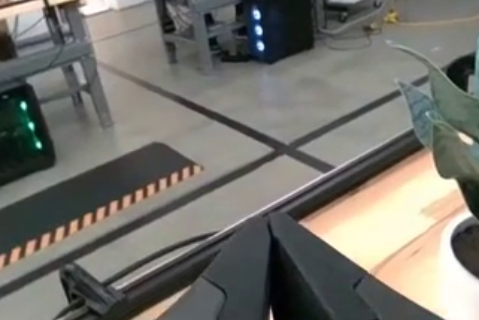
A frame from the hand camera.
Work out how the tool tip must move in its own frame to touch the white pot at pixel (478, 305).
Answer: right 14.4 centimeters, down 12.9 centimeters, forward 14.3 centimeters
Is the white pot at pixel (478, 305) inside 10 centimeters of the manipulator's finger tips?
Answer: no
